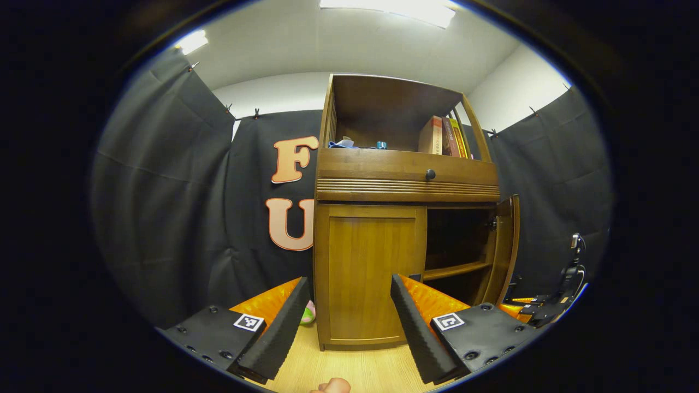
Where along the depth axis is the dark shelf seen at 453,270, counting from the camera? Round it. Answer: Roughly 46 centimetres.
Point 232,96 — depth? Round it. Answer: Roughly 149 centimetres.
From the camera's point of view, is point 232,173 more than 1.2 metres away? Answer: Nope.
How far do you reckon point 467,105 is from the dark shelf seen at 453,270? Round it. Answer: Roughly 81 centimetres.
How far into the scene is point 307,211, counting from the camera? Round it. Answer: Roughly 93 centimetres.
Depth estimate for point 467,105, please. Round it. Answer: Roughly 58 centimetres.
